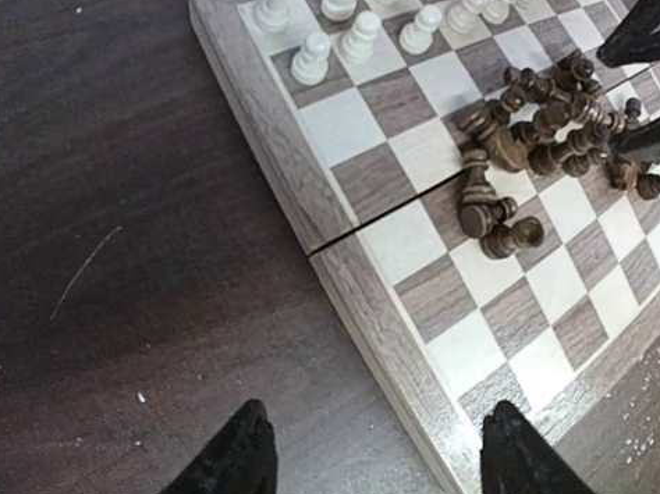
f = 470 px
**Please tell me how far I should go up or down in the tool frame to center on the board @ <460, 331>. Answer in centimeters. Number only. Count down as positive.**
5.6

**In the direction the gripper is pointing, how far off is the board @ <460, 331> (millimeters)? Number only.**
91

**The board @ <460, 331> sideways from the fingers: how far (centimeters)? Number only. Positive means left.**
-3.6

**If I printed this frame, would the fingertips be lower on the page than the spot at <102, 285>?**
yes

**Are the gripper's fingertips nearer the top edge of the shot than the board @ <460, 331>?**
no

